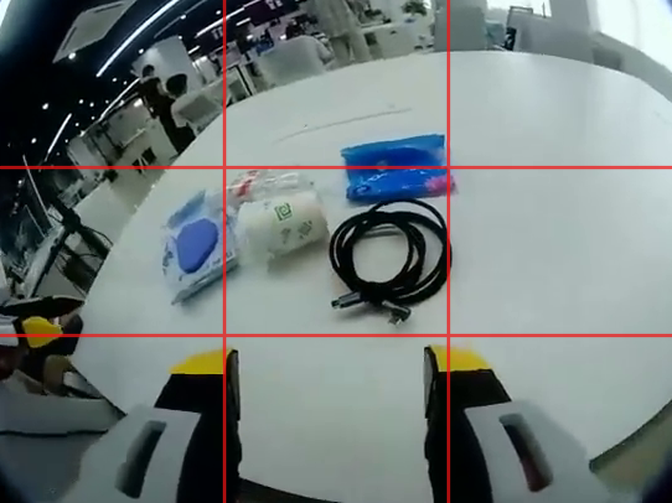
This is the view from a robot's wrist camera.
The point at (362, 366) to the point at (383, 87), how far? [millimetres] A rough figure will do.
640 mm
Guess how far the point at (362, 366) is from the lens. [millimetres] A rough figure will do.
187 mm
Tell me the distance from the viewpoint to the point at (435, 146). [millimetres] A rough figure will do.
278 mm
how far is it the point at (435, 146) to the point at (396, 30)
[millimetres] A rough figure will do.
2845 mm
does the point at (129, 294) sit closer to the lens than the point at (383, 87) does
yep
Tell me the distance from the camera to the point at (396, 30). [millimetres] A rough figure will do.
1983 mm
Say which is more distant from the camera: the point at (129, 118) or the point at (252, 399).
the point at (129, 118)
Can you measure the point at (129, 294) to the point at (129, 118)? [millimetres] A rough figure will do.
5770 mm
